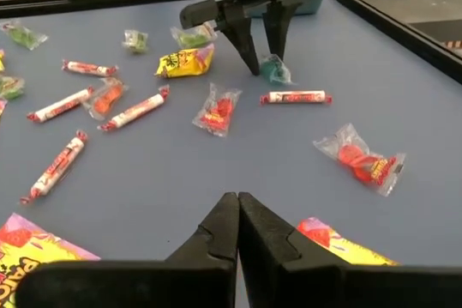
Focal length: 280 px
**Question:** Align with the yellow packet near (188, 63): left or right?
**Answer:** Left

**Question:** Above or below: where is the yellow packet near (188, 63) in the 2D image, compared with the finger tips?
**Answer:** Above

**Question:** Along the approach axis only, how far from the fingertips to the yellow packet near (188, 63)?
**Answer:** 27.7 cm

